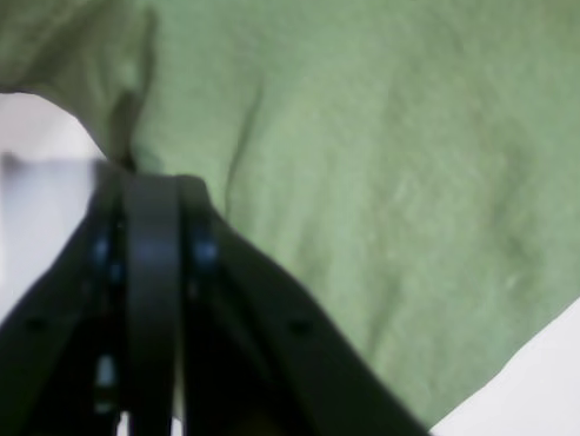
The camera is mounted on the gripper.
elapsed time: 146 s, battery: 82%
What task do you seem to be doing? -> I seem to be handling a piece of cloth, perhaps to fold it or spread it out.
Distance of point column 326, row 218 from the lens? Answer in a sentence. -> It's 17.5 cm away.
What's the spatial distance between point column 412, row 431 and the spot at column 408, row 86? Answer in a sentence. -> It's about 11.5 cm.
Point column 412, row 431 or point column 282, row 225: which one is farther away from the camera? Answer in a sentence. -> Point column 282, row 225 is the more distant one.
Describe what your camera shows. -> A wrinkled green cloth lies on a white surface, with a blurry dark gripper in the foreground at the lower left.
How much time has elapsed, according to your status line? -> The elapsed time is 146 seconds.
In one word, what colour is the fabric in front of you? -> Green
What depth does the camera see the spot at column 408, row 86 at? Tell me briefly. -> 16.9 cm from the camera.
